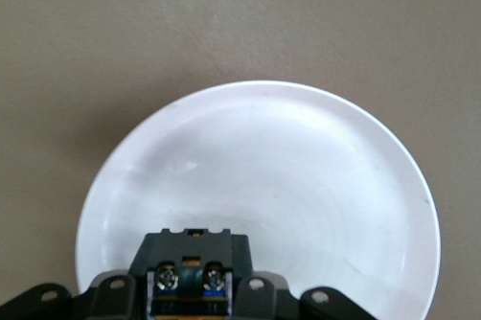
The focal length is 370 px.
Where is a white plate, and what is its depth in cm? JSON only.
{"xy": [281, 164], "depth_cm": 19.2}
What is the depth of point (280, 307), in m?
0.111
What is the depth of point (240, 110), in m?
0.184
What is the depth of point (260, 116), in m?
0.185
